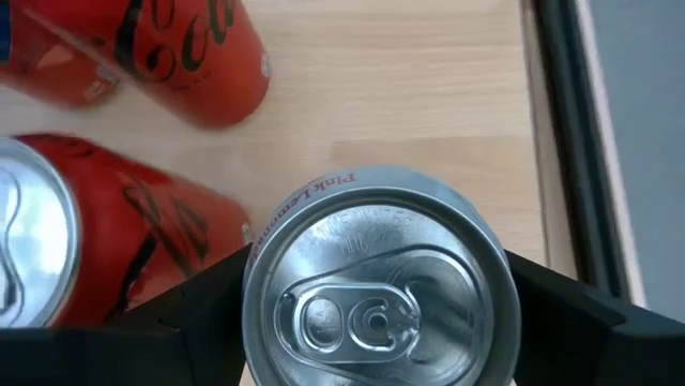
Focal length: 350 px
(1) depth of point (42,31)
Options: 702 millimeters | 157 millimeters | 331 millimeters | 1485 millimeters
Solution: 157 millimeters
(2) What is the distance between the camera and point (411,241)?
Options: 540 millimeters | 141 millimeters | 72 millimeters | 276 millimeters
Solution: 72 millimeters
(3) Range to point (287,221)?
Options: 41 millimeters | 72 millimeters
Solution: 72 millimeters
(4) Could you estimate how far point (85,71) is from the camera?
Options: 43 millimeters | 70 millimeters | 114 millimeters | 186 millimeters
Solution: 186 millimeters
(5) Let me know the depth of point (518,52).
Options: 212 millimeters | 115 millimeters
Solution: 212 millimeters
(6) Guess how far point (59,286) is from the lens.
Options: 27 millimeters | 46 millimeters | 77 millimeters | 16 millimeters
Solution: 77 millimeters
(7) If I drew a straight line from point (518,52) to point (287,221), how long would it be?
Options: 106 millimeters | 207 millimeters
Solution: 207 millimeters
(8) the depth at point (307,108)?
Options: 142 millimeters | 314 millimeters | 212 millimeters | 467 millimeters
Solution: 212 millimeters
